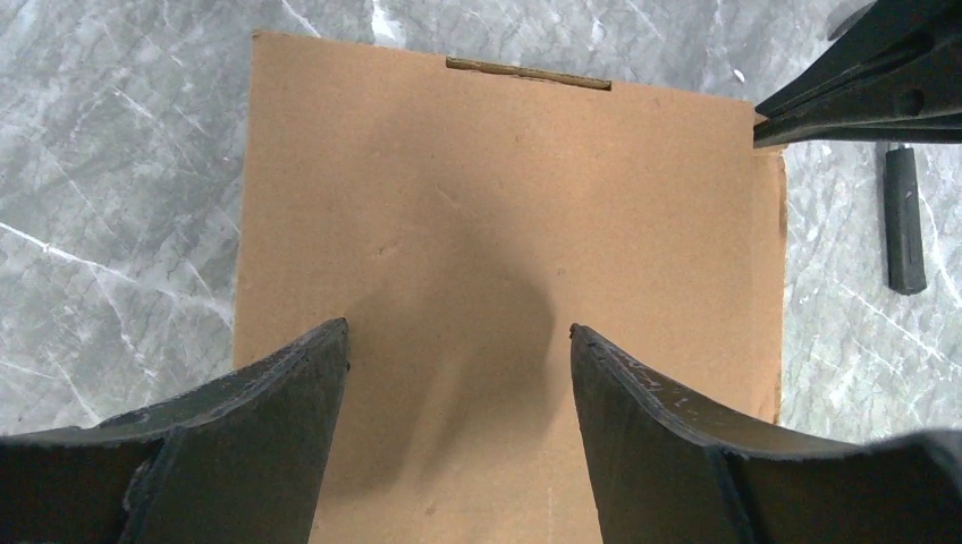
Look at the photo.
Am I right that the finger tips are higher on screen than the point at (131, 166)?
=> No
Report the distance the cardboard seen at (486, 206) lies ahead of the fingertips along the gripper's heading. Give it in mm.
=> 39 mm
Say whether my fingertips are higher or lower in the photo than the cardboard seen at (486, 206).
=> Lower
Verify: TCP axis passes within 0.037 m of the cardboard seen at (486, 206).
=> Yes
